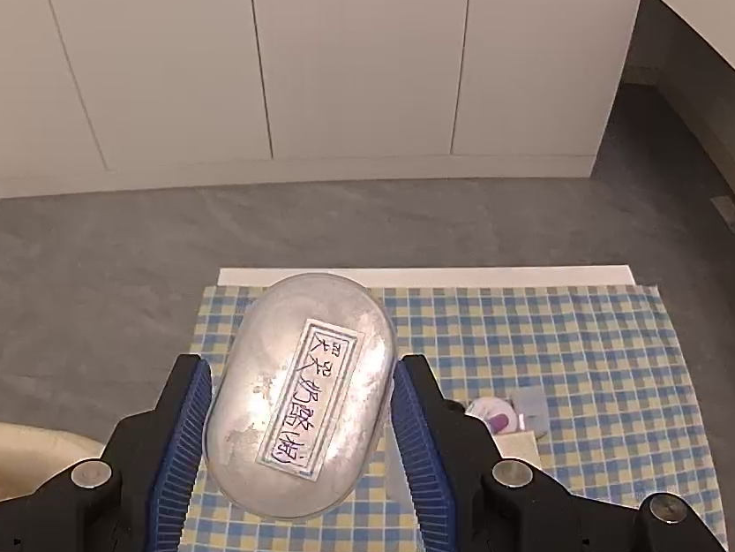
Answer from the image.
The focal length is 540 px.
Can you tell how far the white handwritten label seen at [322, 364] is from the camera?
About 11.9 cm

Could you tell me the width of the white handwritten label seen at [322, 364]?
About 1.3 cm

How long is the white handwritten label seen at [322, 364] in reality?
About 3.5 cm

